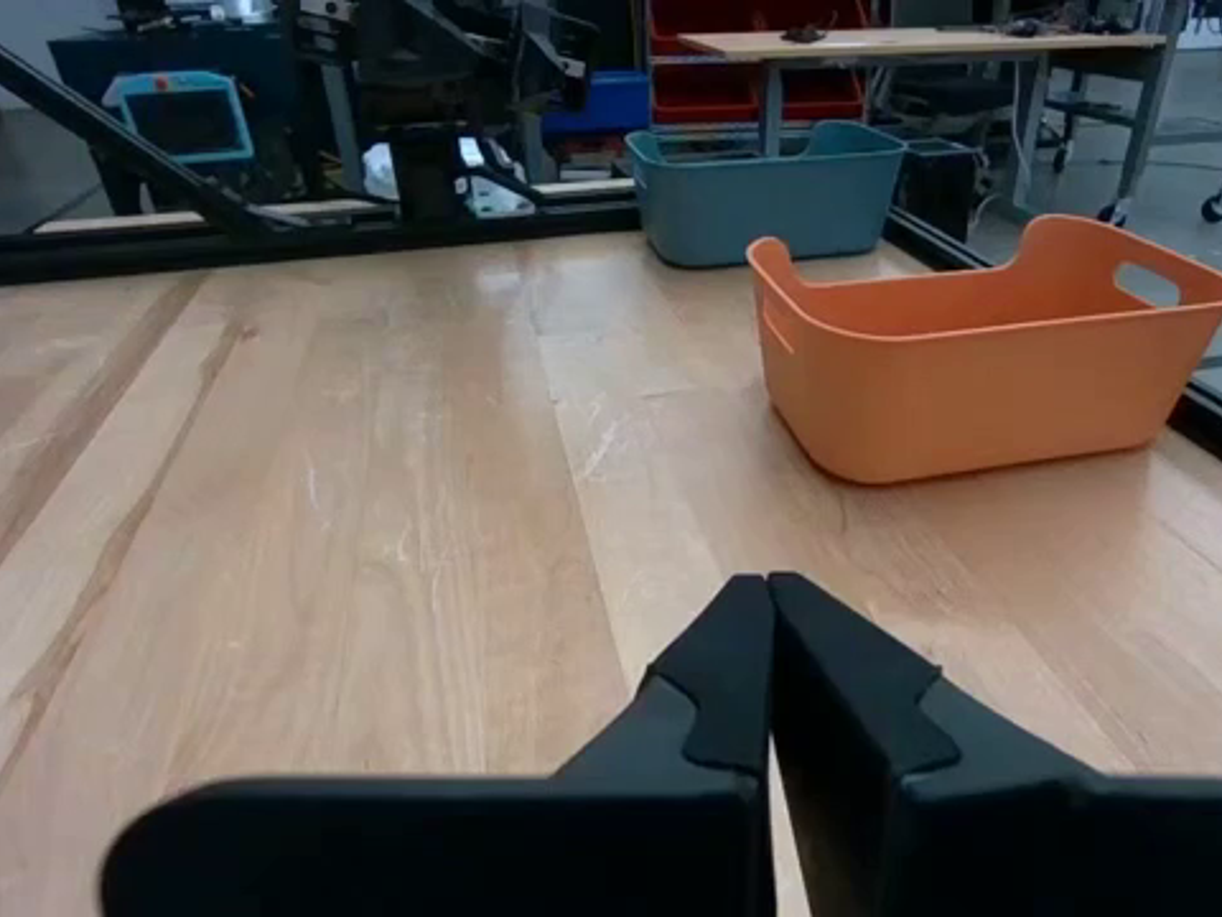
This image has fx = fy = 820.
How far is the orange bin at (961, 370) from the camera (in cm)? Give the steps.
Real size ≈ 19.5 cm
Opposite edges: (765, 365), (1212, 331)
Size in pixels = √((1212 − 765)² + (365 − 331)²) = 448 px
Distance from the camera = focal length × real size / size in pixels = 820 × 19.5 / 448 = 35.7 cm
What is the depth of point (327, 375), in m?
0.48
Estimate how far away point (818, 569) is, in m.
0.32
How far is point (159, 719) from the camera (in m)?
0.26
